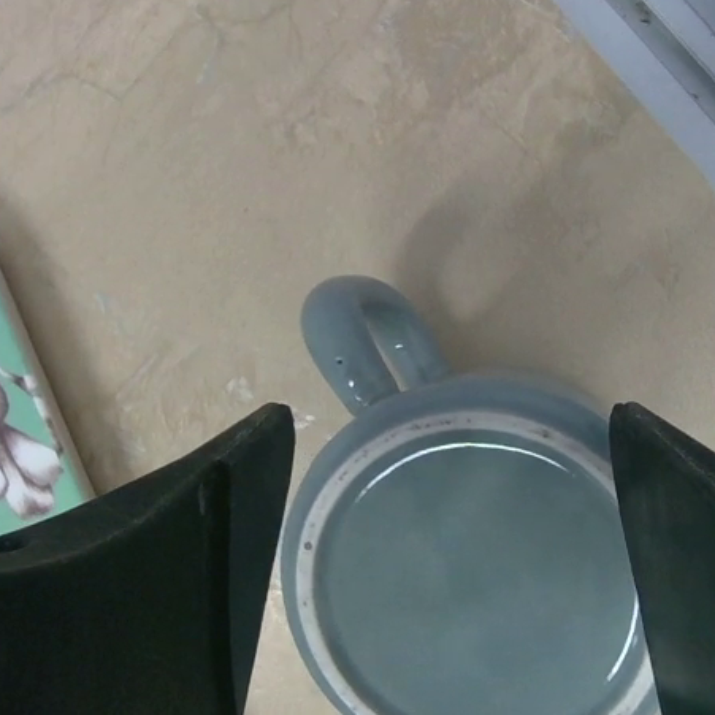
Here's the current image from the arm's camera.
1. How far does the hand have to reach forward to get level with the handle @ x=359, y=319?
3.8 cm
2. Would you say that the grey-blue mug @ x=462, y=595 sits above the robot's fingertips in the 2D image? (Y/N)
N
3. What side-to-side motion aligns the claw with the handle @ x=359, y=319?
left: 2.5 cm
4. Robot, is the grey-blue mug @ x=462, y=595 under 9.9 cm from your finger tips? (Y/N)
Y
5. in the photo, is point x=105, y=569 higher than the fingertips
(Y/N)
N
